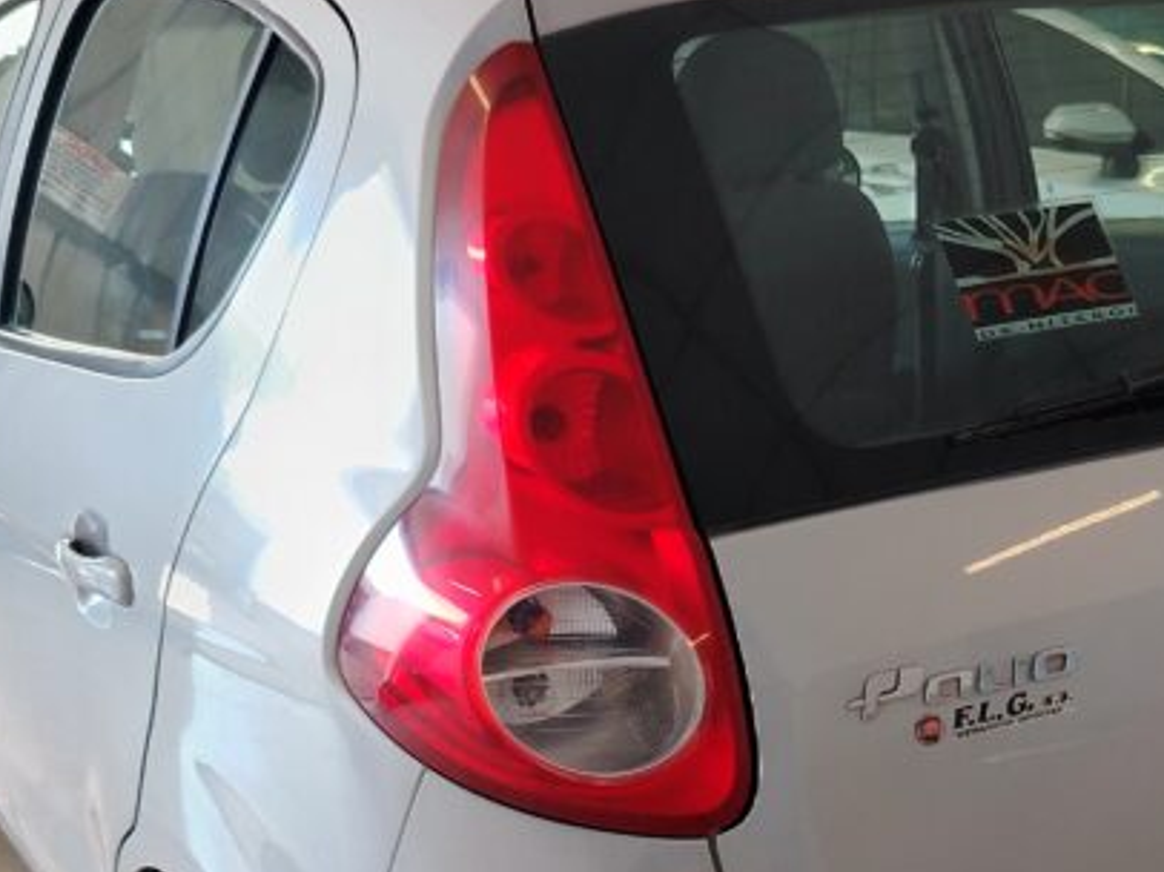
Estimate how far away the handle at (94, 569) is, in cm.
181.2
